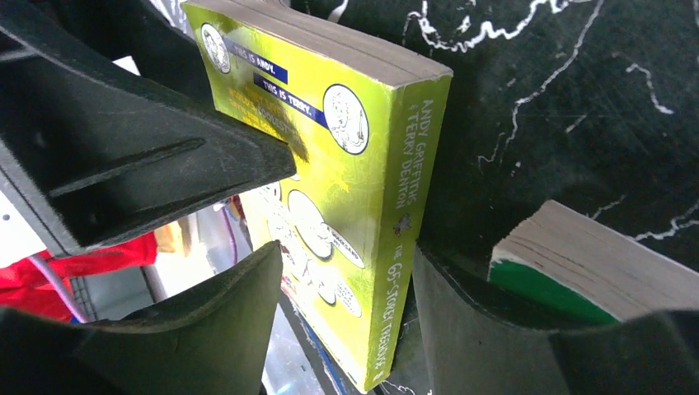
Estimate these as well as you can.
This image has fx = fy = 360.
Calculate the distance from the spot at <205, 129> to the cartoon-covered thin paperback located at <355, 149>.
It's about 5.4 centimeters.

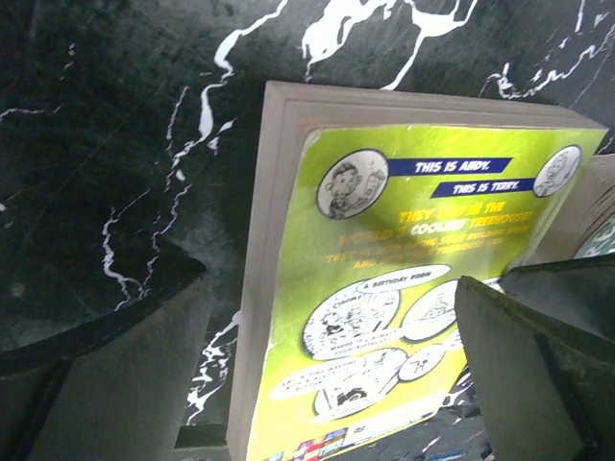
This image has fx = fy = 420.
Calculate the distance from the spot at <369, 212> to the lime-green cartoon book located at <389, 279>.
It's about 3.6 centimeters.

